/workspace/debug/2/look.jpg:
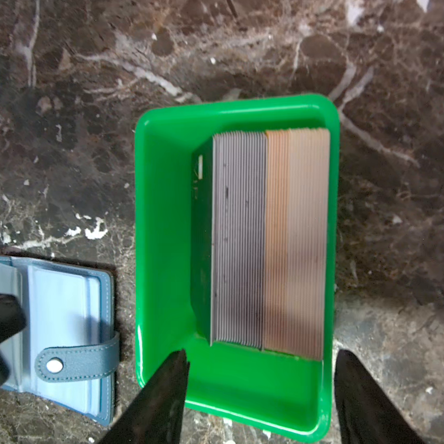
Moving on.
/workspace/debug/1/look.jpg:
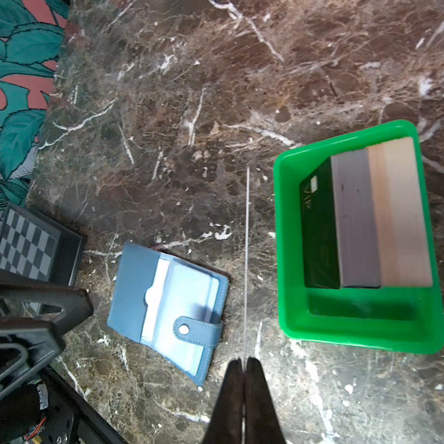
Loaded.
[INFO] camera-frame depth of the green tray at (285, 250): 0.189 m
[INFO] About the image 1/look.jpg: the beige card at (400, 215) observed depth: 0.149 m
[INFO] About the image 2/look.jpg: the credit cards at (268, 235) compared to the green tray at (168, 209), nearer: the credit cards
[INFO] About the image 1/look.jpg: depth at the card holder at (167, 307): 0.279 m
